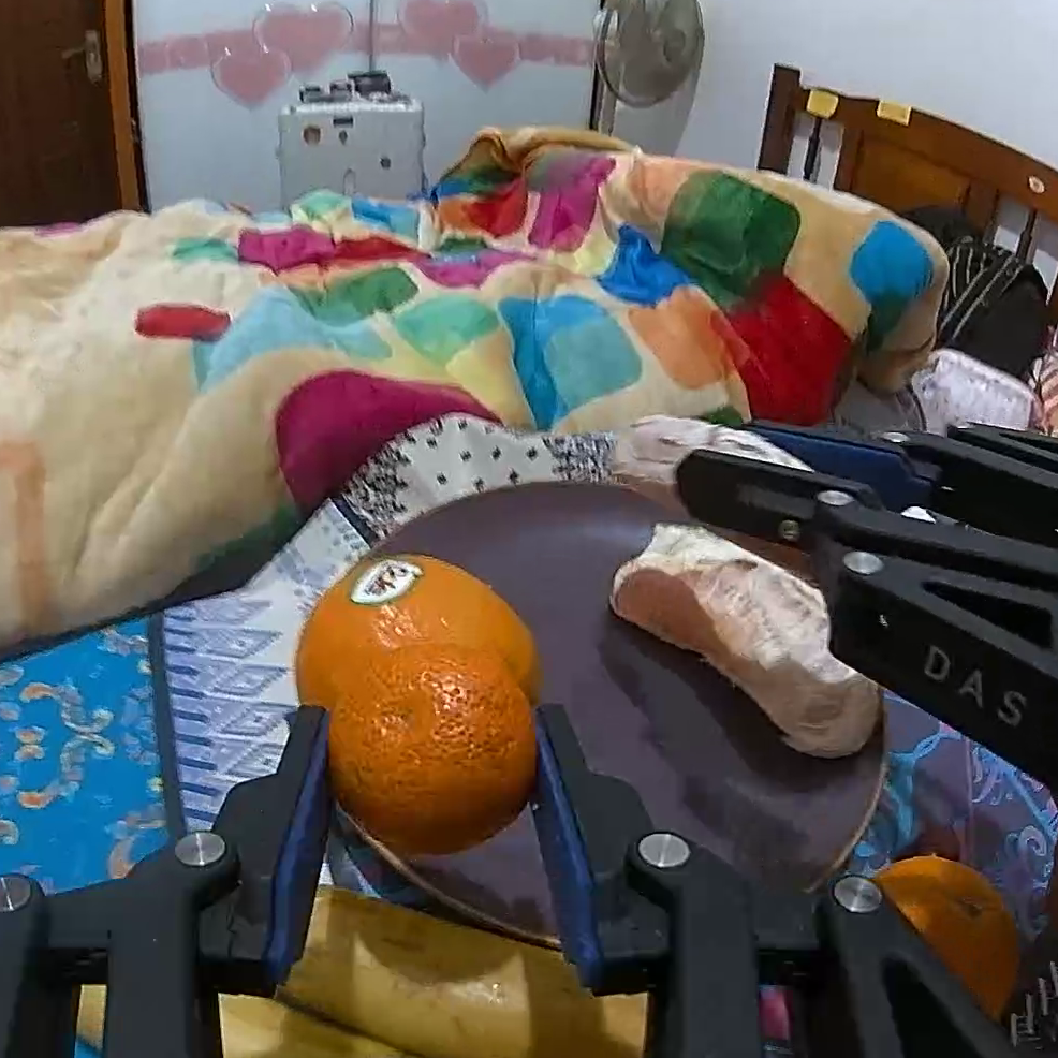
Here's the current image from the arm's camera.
For the orange at (429, 749), the width is 34 mm.
The colourful blanket at (35, 425) has a depth from the camera of 391 mm.
The straight-line distance between the dark brown plate at (656, 720) and the orange at (429, 749) is 130 mm.
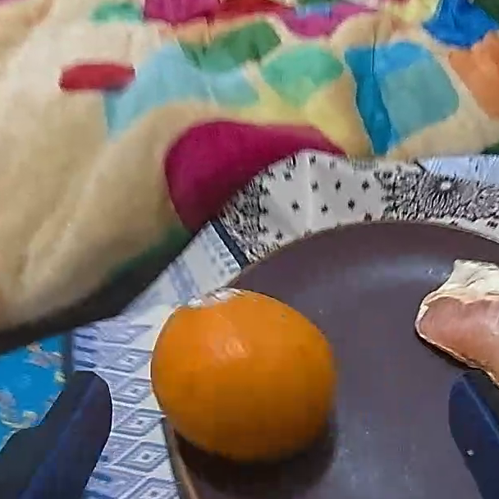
For the large stickered orange at (240, 368), the width is 64 mm.
The large stickered orange at (240, 368) has a depth from the camera of 157 mm.
